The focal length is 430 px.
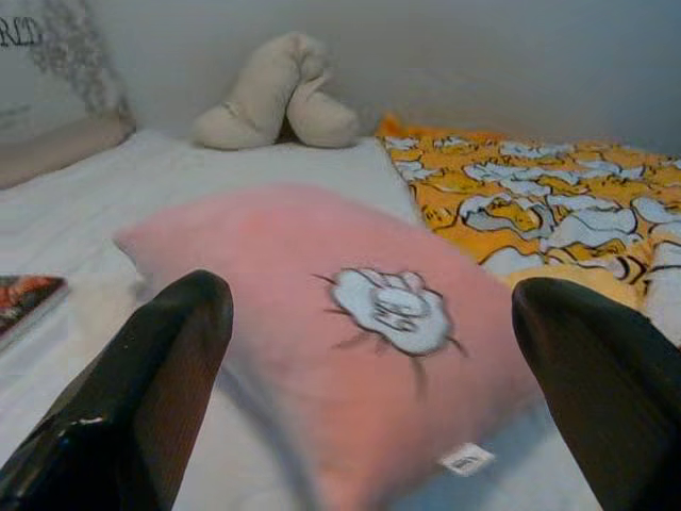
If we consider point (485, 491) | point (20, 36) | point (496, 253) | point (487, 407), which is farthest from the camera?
point (20, 36)

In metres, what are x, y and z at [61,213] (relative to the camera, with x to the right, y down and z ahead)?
(-0.484, -0.070, 0.764)

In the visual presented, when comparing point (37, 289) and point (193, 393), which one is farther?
point (37, 289)

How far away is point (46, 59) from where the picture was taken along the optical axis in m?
1.083

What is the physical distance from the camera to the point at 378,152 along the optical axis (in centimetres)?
120.2

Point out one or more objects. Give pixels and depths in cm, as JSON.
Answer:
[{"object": "pink pillow", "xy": [329, 341], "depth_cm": 24.7}, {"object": "plush toy", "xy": [278, 94], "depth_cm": 121.3}]

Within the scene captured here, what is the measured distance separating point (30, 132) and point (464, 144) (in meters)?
1.106

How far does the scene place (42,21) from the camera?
108.0 centimetres

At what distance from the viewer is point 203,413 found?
0.287 feet

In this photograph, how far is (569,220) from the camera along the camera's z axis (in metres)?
0.720

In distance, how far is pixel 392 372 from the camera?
236 millimetres

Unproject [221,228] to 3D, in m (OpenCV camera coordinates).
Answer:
(-0.098, -0.021, 0.369)

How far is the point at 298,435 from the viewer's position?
0.220m

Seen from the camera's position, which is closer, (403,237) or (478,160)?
(403,237)

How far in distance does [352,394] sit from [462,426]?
68 millimetres

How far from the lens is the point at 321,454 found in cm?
20.9

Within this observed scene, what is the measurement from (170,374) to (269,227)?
295 mm

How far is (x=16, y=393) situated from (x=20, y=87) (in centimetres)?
91.5
